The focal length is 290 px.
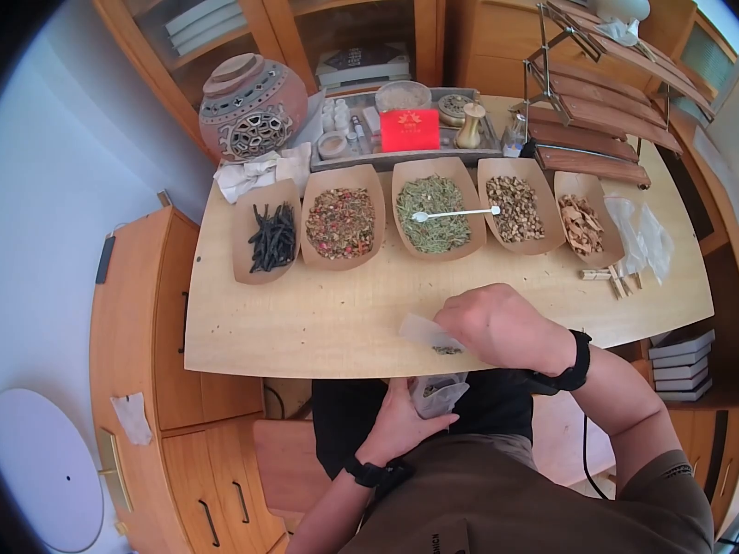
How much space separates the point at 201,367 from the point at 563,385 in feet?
1.665

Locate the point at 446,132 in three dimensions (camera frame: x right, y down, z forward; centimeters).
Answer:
(13.4, -26.3, 45.5)

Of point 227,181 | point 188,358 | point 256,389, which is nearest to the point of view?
point 188,358

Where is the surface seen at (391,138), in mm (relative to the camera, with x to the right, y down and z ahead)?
(33, -224, 420)

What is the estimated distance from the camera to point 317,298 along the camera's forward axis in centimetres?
40.1

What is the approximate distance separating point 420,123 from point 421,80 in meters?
0.361

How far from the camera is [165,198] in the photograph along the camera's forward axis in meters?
0.932

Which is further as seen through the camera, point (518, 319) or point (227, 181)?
point (227, 181)

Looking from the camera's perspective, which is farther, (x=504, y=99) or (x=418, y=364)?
(x=504, y=99)

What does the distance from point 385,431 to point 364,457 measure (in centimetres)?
4.8

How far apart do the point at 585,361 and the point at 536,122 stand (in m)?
0.442

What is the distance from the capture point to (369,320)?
0.382 m

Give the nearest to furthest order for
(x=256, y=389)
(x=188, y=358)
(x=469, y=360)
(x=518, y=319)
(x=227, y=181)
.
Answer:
1. (x=518, y=319)
2. (x=469, y=360)
3. (x=188, y=358)
4. (x=227, y=181)
5. (x=256, y=389)

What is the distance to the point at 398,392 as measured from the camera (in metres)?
0.370

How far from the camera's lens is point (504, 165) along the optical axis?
0.405 metres

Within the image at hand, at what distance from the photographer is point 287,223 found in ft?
1.388

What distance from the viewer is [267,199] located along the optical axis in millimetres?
452

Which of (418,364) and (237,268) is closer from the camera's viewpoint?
(418,364)

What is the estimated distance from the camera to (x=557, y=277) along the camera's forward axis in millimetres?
357

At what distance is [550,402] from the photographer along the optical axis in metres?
0.532

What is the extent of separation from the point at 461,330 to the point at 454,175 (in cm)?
26.1

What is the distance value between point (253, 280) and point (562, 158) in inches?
21.52

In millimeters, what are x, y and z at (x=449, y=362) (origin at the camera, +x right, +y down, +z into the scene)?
(103, 111, 349)
